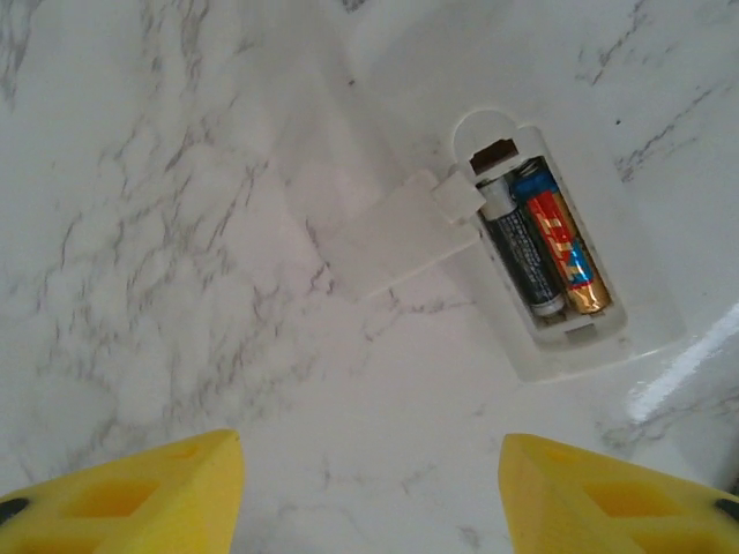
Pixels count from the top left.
dist the remote control at (x=566, y=346) to the spot at pixel (x=438, y=487)? Tell me briefly.
=> Looks like 106 mm.
What's the distance to the remote control at (x=566, y=346) from the camera position? Tell me briefly.
=> It's 126 mm away.
Answer this for the image: the spot at pixel (x=438, y=487) closer to the camera than the spot at pixel (x=654, y=195)? True or false?
=> False.
The spot at pixel (x=616, y=337) is how far from the camera? Tell me briefly.
=> Roughly 120 mm from the viewpoint.
